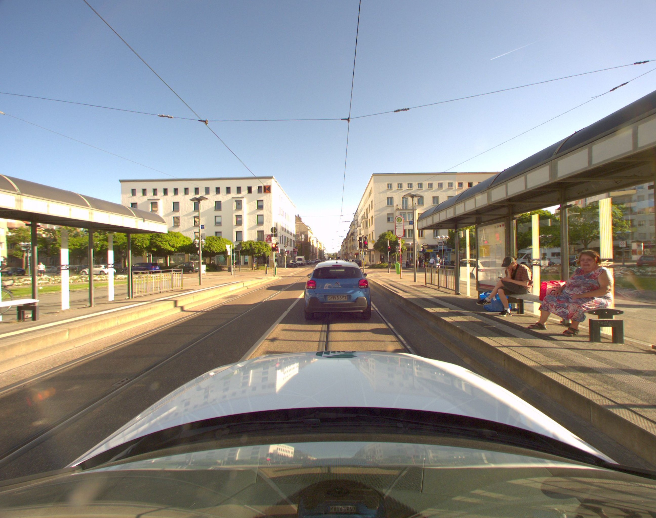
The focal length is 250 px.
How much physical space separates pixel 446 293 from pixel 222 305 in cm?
767

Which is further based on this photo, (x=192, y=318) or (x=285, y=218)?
(x=285, y=218)

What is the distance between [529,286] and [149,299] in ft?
34.4

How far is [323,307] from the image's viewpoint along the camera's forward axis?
5845 mm

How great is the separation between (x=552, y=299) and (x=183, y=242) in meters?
45.6

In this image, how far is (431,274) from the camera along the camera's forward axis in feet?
34.9

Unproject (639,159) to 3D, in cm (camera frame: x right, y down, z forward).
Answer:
(403, -126, 322)

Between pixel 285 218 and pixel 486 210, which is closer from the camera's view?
pixel 486 210

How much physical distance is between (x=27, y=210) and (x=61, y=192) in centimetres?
106

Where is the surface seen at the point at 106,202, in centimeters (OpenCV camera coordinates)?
(-594, -142, 647)

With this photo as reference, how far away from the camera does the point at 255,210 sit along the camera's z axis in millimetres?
48485

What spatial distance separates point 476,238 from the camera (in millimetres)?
7058

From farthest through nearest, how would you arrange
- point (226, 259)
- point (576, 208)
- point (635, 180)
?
1. point (576, 208)
2. point (226, 259)
3. point (635, 180)

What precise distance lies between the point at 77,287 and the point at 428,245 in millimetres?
39760

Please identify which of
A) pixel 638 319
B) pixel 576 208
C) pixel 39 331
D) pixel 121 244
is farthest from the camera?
pixel 576 208

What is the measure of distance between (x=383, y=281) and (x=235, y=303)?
6964 mm

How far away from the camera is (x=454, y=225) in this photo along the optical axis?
331 inches

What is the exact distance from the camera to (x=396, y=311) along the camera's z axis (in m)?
6.89

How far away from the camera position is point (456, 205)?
5.70 m

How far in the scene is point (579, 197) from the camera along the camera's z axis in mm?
4168

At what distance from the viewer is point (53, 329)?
15.1ft

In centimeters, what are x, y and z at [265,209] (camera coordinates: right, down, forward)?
(-1322, -929, 4849)

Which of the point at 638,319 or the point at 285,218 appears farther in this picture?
the point at 285,218
